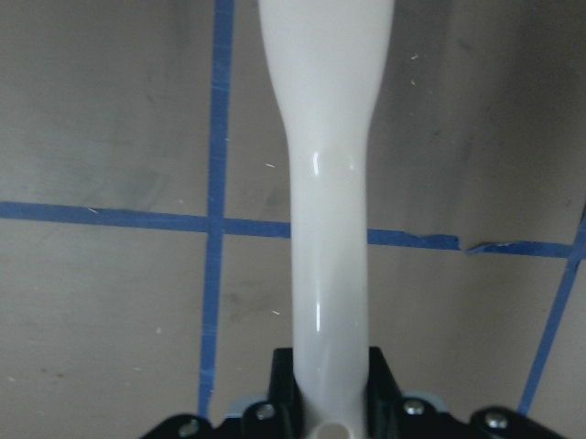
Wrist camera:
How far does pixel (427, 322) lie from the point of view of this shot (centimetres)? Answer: around 28.8 centimeters
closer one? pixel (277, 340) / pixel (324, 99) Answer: pixel (324, 99)
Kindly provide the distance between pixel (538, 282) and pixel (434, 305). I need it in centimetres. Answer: around 7.3 centimeters
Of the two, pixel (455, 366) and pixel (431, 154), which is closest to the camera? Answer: pixel (431, 154)
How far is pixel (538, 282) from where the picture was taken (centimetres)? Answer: around 28.5 centimeters
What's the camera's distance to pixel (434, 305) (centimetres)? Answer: around 28.4 centimeters
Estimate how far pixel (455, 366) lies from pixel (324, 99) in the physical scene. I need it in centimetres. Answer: around 25.4 centimeters
